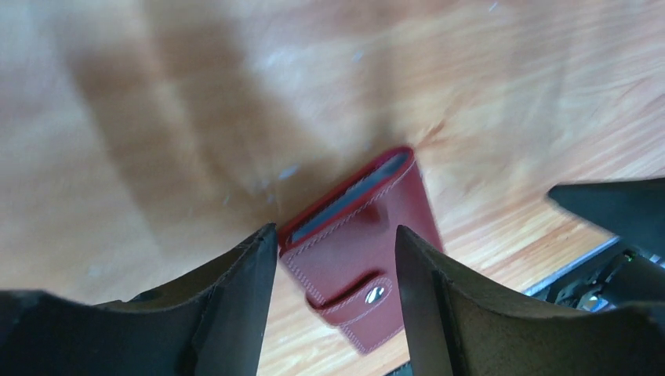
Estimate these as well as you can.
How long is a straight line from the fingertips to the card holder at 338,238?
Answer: About 0.4 cm.
